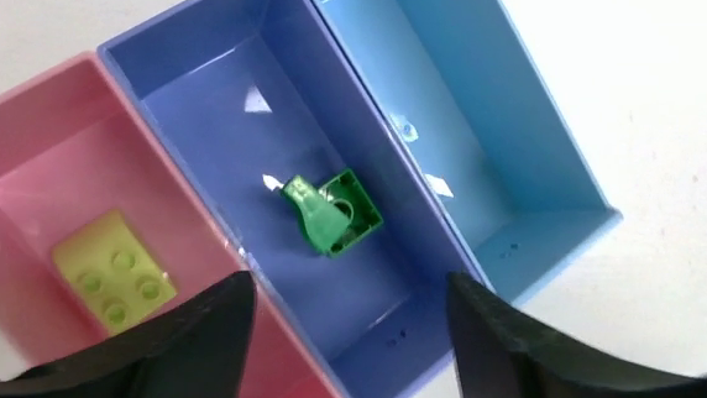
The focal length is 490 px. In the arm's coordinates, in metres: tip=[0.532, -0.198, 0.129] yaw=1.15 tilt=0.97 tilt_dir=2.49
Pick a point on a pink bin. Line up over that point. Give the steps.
Pink bin: pixel (16, 192)
Spot straight below the gripper: (292, 272)
Gap right in the picture ≈ -0.121 m
Gap up in the picture ≈ 0.037 m
Picture right, in the arm's axes = (cos(yaw), sin(yaw)) = (cos(1.15), sin(1.15)) = (0.408, 0.913)
Picture up, in the arm's axes = (-sin(yaw), cos(yaw)) = (-0.913, 0.408)
Move = gap right · picture right + gap up · picture up = -0.121 · (0.408, 0.913) + 0.037 · (-0.913, 0.408) = (-0.083, -0.095) m
New position = tip + move = (0.532, -0.198) + (-0.083, -0.095) = (0.449, -0.293) m
Distance to move = √((-0.083)² + (-0.095)²) = 0.126 m
Lined up already (within 0.02 m)? 0.126 ≥ 0.02, so no
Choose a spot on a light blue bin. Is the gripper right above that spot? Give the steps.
Light blue bin: pixel (461, 76)
Spot straight below the gripper: (292, 272)
Gap right in the picture ≈ 0.083 m
Gap up in the picture ≈ 0.101 m
Picture right, in the arm's axes = (cos(yaw), sin(yaw)) = (cos(1.15), sin(1.15)) = (0.408, 0.913)
Picture up, in the arm's axes = (-sin(yaw), cos(yaw)) = (-0.913, 0.408)
Move = gap right · picture right + gap up · picture up = 0.083 · (0.408, 0.913) + 0.101 · (-0.913, 0.408) = (-0.058, 0.117) m
New position = tip + move = (0.532, -0.198) + (-0.058, 0.117) = (0.474, -0.081) m
Distance to move = √((-0.058)² + 0.117²) = 0.131 m
Lined up (within 0.02 m)? 0.131 ≥ 0.02, so no
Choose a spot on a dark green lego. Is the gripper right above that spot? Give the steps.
Dark green lego: pixel (331, 211)
Spot straight below the gripper: (292, 272)
Gap right in the picture ≈ 0.010 m
Gap up in the picture ≈ 0.027 m
Picture right, in the arm's axes = (cos(yaw), sin(yaw)) = (cos(1.15), sin(1.15)) = (0.408, 0.913)
Picture up, in the arm's axes = (-sin(yaw), cos(yaw)) = (-0.913, 0.408)
Move = gap right · picture right + gap up · picture up = 0.010 · (0.408, 0.913) + 0.027 · (-0.913, 0.408) = (-0.021, 0.020) m
New position = tip + move = (0.532, -0.198) + (-0.021, 0.020) = (0.511, -0.178) m
Distance to move = √((-0.021)² + 0.020²) = 0.029 m
Lined up (within 0.02 m)? 0.029 ≥ 0.02, so no
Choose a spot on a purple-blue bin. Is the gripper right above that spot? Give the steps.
Purple-blue bin: pixel (203, 89)
Spot straight below the gripper: (292, 272)
Gap right in the picture ≈ -0.044 m
Gap up in the picture ≈ 0.088 m
Picture right, in the arm's axes = (cos(yaw), sin(yaw)) = (cos(1.15), sin(1.15)) = (0.408, 0.913)
Picture up, in the arm's axes = (-sin(yaw), cos(yaw)) = (-0.913, 0.408)
Move = gap right · picture right + gap up · picture up = -0.044 · (0.408, 0.913) + 0.088 · (-0.913, 0.408) = (-0.098, -0.004) m
New position = tip + move = (0.532, -0.198) + (-0.098, -0.004) = (0.434, -0.202) m
Distance to move = √((-0.098)² + (-0.004)²) = 0.098 m
Lined up (within 0.02 m)? 0.098 ≥ 0.02, so no
